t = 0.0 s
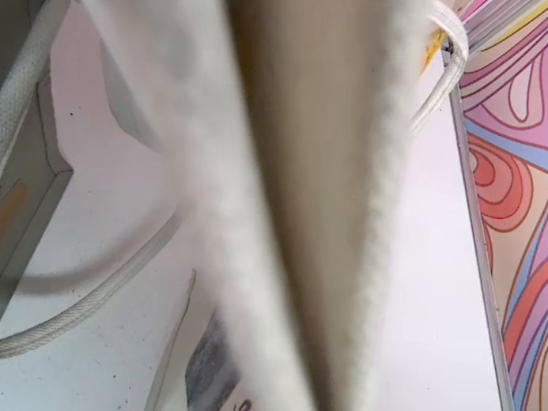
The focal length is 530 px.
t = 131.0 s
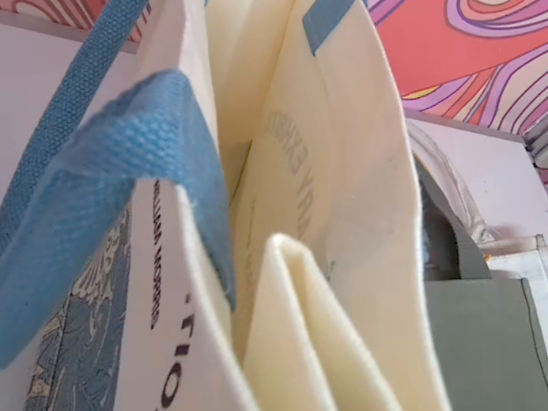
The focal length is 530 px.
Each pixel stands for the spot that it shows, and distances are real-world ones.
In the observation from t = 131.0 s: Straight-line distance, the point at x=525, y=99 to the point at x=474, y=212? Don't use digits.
twenty-six centimetres
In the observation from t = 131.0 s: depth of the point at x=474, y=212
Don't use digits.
sixty centimetres
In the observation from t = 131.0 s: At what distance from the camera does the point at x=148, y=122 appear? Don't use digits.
eleven centimetres
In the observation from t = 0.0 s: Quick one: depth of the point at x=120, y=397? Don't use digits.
forty-five centimetres
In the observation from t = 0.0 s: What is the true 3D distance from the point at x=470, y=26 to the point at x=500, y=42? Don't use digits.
five centimetres
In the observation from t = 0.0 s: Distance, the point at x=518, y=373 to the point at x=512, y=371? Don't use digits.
one centimetre
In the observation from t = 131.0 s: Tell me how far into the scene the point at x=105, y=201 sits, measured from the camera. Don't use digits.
twelve centimetres
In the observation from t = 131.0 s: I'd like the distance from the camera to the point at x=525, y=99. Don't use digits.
seventy-five centimetres
